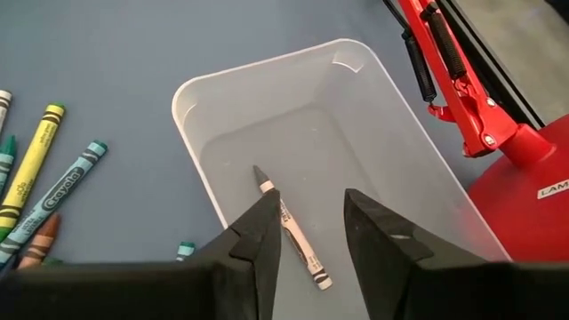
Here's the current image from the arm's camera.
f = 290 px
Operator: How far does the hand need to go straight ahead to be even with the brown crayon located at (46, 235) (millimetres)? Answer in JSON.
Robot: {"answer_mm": 39}
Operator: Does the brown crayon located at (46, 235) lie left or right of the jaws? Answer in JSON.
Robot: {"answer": "left"}
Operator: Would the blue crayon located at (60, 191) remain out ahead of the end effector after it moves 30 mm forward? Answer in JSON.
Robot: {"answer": true}
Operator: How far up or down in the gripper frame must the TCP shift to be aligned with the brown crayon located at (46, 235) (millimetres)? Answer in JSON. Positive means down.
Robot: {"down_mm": 41}
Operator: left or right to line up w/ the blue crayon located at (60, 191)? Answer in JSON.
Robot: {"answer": "left"}
